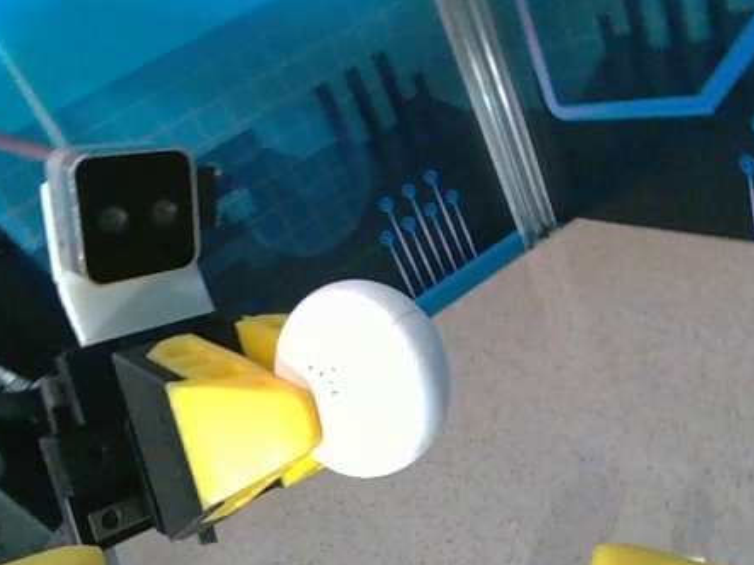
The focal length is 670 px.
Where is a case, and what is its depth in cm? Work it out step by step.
Pixel: (366, 378)
Edge pixels: (327, 286), (410, 463)
Apparent size = sqrt((410 - 327)**2 + (463 - 286)**2) = 195 px
True size ~ 4.7 cm
Depth = focal length * true size / apparent size = 670 * 4.7 / 195 = 16.1 cm
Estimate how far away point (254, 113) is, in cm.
76.9
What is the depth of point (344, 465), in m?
0.165
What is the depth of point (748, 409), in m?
0.500
